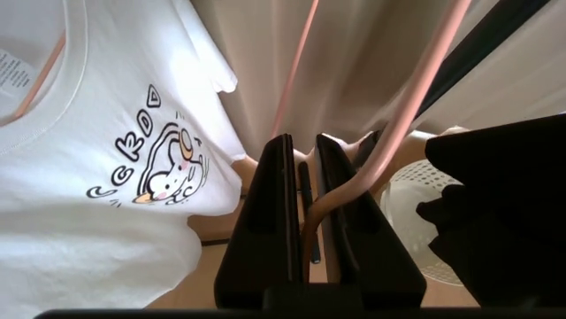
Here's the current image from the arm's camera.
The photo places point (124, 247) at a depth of 39.7 cm.
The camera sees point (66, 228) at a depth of 30.3 cm.
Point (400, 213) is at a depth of 116.2 cm.
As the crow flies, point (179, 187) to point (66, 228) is 20.4 cm.
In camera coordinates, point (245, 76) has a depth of 62.8 cm.
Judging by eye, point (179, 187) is 49.9 cm from the camera.
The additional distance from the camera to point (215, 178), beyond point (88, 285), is 30.4 cm.
